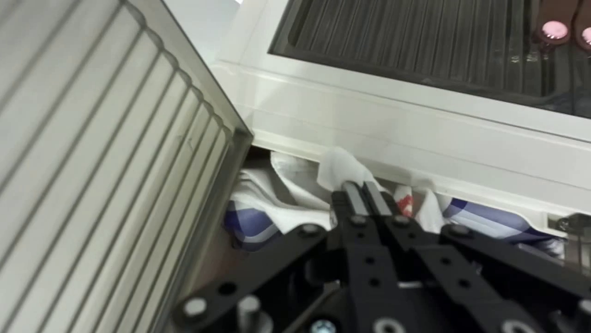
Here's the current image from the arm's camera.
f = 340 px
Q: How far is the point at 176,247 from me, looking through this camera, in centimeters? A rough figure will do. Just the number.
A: 17
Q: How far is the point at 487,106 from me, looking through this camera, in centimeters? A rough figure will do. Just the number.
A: 21
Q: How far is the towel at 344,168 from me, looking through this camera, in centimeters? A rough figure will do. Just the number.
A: 18
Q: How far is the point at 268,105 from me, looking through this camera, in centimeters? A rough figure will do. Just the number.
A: 22
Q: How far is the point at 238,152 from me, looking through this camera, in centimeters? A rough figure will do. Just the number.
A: 21
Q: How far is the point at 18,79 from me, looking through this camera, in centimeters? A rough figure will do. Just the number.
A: 10
